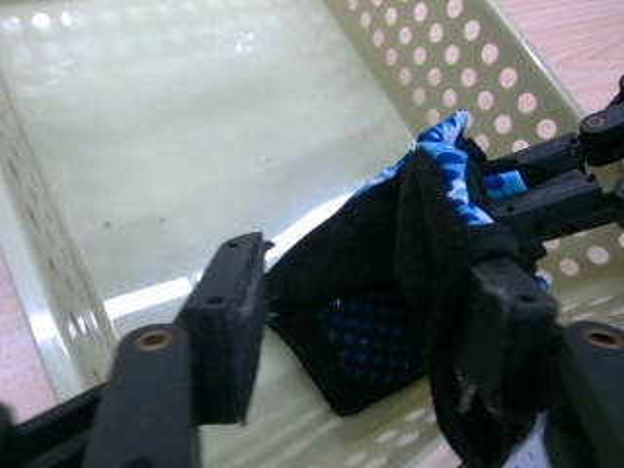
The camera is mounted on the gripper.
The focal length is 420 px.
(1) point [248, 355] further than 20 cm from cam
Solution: no
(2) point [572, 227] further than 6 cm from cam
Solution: yes
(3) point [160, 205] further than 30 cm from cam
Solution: no
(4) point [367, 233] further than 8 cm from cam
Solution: yes
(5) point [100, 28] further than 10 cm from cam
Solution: yes
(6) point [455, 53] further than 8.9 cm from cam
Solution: yes
